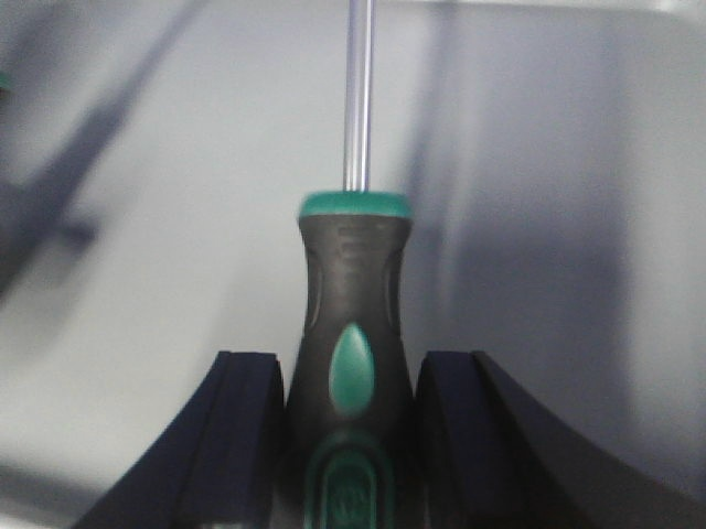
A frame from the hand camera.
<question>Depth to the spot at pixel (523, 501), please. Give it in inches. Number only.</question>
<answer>2.8</answer>
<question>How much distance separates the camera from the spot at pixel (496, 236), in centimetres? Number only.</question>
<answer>18.9</answer>
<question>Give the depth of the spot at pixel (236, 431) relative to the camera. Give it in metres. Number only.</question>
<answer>0.082</answer>
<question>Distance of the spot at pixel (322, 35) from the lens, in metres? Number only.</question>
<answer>0.248</answer>
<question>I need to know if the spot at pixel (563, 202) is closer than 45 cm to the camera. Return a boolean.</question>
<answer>True</answer>
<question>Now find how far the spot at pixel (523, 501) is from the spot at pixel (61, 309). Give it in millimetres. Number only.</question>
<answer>174</answer>
